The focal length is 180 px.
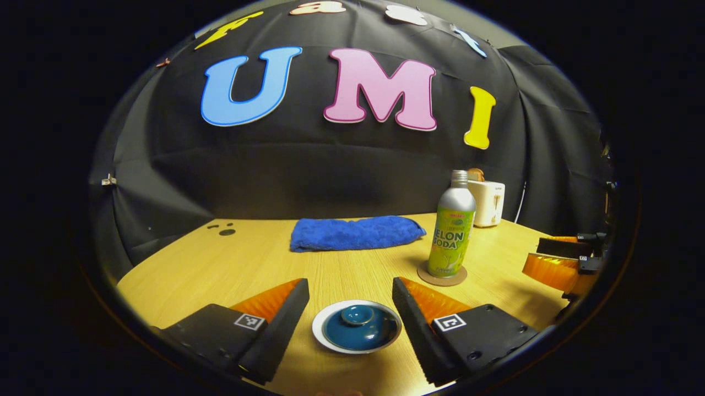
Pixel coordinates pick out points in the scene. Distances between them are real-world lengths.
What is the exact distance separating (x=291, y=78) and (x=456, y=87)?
58.3cm

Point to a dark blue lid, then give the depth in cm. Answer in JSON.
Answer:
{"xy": [356, 325], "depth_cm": 9.9}

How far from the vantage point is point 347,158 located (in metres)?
0.489

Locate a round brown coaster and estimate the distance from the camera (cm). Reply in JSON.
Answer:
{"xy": [445, 281], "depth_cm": 23.2}

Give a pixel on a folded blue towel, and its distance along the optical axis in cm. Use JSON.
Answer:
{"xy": [356, 232], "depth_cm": 41.3}

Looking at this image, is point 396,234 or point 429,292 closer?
point 429,292

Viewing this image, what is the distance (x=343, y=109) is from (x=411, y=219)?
415mm

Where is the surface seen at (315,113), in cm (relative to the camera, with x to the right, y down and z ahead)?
(-10.1, -27.5, 42.1)

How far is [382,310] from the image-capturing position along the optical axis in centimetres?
12.0

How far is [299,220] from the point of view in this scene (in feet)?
1.650

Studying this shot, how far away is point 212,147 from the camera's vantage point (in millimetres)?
382

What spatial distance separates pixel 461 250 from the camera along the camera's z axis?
0.742 ft

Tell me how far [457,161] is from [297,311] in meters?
0.680

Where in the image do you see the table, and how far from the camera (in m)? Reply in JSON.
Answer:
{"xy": [220, 264], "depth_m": 0.249}

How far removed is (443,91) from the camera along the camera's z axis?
0.439m

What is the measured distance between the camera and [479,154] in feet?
1.812

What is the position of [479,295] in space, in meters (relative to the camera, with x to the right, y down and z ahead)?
(0.198, 0.169, 0.176)

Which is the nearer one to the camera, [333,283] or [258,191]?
[333,283]

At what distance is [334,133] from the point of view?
0.455 m

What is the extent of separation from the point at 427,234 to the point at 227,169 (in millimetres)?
632

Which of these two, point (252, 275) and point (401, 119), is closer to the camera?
point (252, 275)
